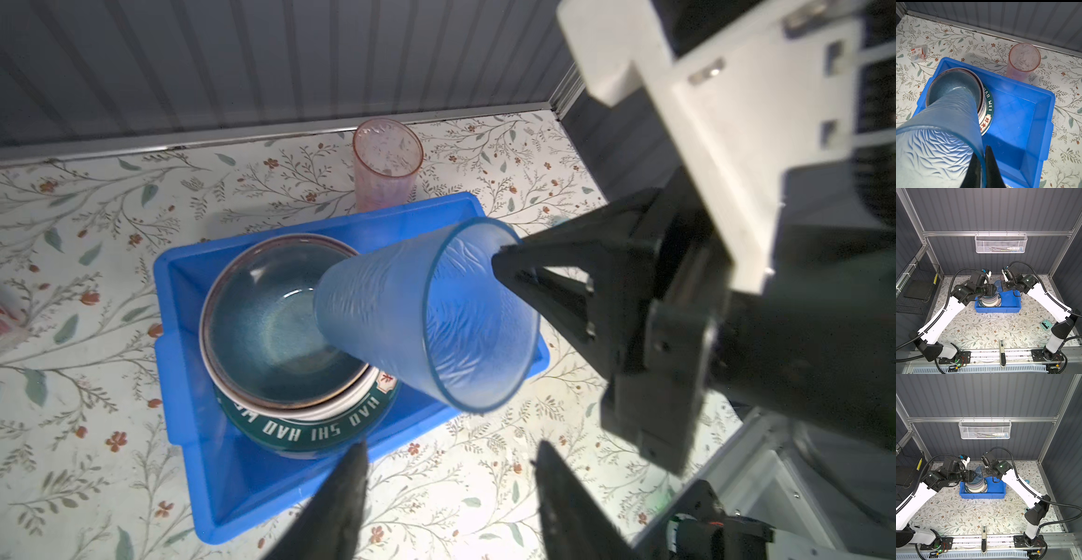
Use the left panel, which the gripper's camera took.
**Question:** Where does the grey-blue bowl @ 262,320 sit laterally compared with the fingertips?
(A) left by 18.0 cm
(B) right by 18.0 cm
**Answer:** (A) left by 18.0 cm

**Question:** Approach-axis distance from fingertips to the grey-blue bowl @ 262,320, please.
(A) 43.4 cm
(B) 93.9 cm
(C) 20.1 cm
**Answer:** (C) 20.1 cm

